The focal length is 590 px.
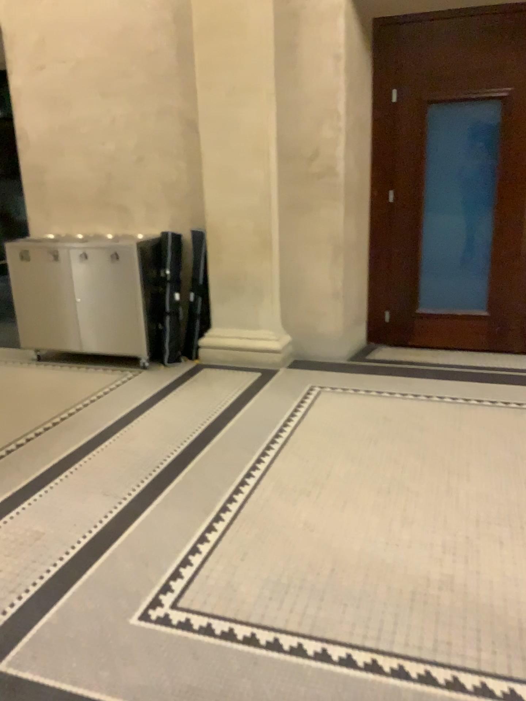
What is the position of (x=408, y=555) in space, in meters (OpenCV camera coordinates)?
(0.58, 0.84, 2.31)

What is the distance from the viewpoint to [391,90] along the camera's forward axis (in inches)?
180

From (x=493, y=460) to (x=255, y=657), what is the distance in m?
1.76

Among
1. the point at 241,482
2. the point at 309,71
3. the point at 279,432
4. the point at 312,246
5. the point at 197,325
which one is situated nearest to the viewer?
the point at 241,482

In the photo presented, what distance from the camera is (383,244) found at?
16.0 feet

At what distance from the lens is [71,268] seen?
15.2 ft

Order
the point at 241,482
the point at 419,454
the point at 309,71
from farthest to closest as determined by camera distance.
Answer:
the point at 309,71 > the point at 419,454 > the point at 241,482

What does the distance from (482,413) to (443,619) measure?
1.90 meters

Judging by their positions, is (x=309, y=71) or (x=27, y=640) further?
(x=309, y=71)

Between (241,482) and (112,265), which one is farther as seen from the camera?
(112,265)

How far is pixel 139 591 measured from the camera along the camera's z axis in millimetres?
2152

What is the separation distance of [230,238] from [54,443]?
2.04 m

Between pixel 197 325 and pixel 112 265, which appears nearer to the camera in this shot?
pixel 112 265

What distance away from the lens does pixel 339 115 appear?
4336mm

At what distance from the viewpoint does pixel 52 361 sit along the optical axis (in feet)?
16.2

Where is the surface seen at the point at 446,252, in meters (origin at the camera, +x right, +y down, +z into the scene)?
(1.49, -0.73, 4.74)

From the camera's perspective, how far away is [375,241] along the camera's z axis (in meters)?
4.91

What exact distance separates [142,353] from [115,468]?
5.89ft

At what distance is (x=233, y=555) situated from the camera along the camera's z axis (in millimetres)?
2342

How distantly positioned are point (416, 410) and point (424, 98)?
245 centimetres

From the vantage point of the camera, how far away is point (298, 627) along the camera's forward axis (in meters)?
1.96

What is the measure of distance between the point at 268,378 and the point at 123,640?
2621 mm

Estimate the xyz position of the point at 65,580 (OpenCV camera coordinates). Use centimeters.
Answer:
(-74, 90, 222)
